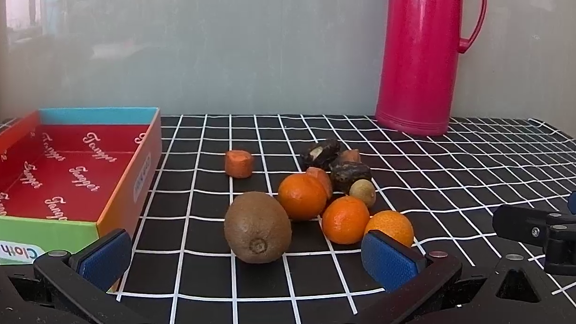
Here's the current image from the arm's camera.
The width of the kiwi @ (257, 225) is 47 mm.
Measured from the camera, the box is 345 mm away.
